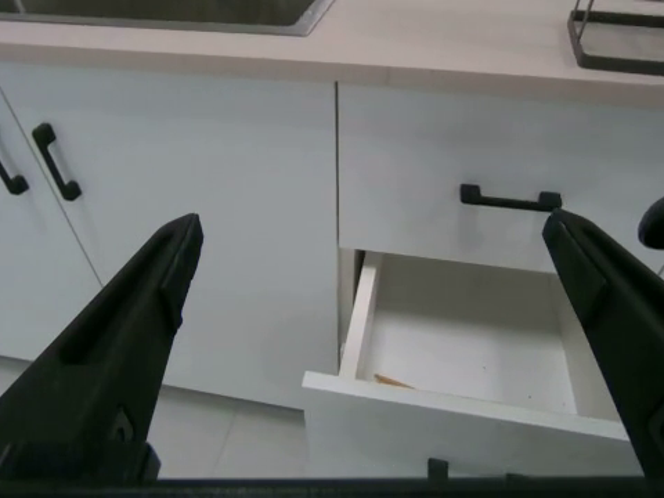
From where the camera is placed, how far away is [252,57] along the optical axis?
1.348ft

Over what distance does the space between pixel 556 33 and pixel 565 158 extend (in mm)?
138

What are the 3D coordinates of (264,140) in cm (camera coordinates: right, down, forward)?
(-7.0, -11.3, 47.9)

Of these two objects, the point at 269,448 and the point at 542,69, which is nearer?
the point at 542,69

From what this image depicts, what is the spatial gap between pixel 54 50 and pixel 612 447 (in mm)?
639

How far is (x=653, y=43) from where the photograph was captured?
0.429 metres

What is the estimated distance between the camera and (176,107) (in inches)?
18.64

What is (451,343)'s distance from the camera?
65.4cm

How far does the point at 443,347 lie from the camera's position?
649mm

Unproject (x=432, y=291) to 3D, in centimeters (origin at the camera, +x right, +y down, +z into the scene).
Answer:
(16.1, 6.8, 72.5)

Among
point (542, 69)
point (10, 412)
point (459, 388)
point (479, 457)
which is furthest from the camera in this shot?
point (459, 388)

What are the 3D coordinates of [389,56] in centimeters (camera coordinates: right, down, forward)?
(5.2, -17.5, 41.2)

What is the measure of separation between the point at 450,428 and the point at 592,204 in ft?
0.878

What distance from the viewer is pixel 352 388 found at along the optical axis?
42.3 centimetres

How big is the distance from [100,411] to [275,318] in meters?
0.599

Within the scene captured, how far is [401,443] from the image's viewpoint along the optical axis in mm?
460

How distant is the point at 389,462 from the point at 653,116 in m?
0.428

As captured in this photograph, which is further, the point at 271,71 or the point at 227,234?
the point at 227,234

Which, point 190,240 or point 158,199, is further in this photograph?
point 158,199

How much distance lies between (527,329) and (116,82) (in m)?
0.622

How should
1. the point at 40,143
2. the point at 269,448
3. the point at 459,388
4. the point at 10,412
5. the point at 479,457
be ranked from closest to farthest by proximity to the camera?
1. the point at 10,412
2. the point at 479,457
3. the point at 40,143
4. the point at 459,388
5. the point at 269,448

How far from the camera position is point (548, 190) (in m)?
0.455

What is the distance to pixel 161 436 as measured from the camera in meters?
0.881
